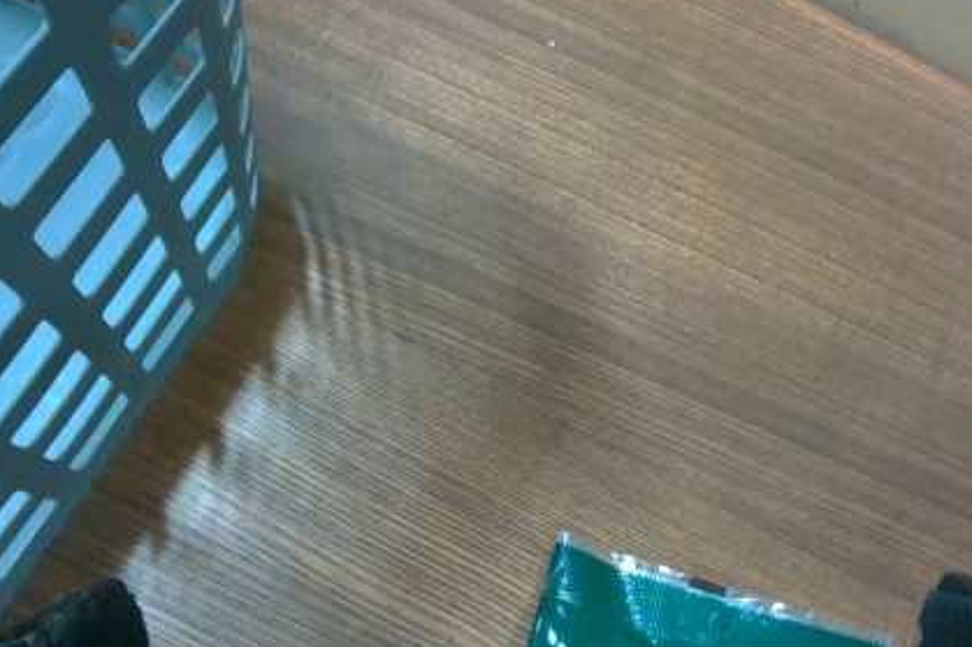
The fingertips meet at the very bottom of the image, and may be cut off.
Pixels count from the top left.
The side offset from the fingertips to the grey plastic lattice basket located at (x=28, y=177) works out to 9.9 cm left.
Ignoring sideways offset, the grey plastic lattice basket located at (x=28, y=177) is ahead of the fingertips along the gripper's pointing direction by 7.5 cm.
